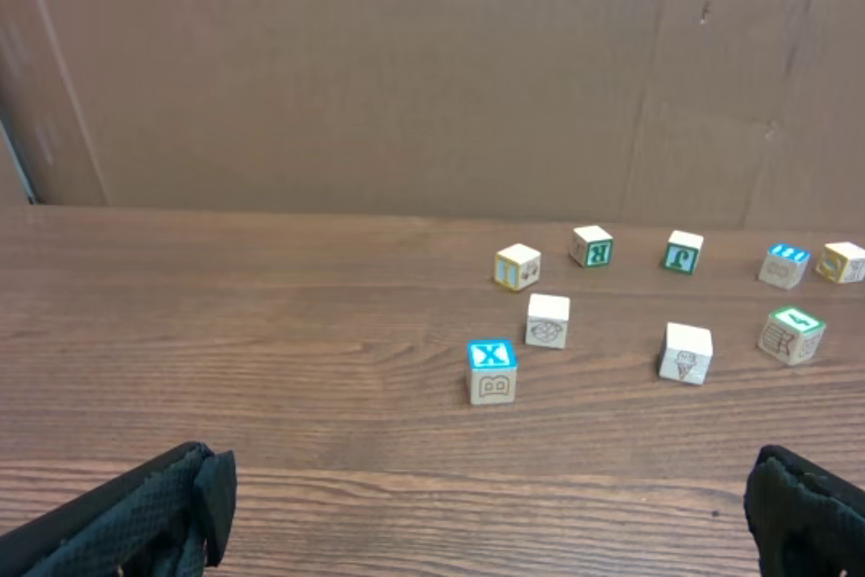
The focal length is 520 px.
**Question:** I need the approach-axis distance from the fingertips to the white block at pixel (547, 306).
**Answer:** Roughly 28.2 cm.

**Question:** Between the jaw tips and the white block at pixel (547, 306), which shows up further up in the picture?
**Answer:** The white block at pixel (547, 306).

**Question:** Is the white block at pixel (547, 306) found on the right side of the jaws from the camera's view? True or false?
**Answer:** True.

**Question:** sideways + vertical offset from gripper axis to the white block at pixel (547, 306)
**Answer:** Right: 5.6 cm, then down: 11.5 cm.

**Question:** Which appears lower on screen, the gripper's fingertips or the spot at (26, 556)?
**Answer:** The spot at (26, 556).

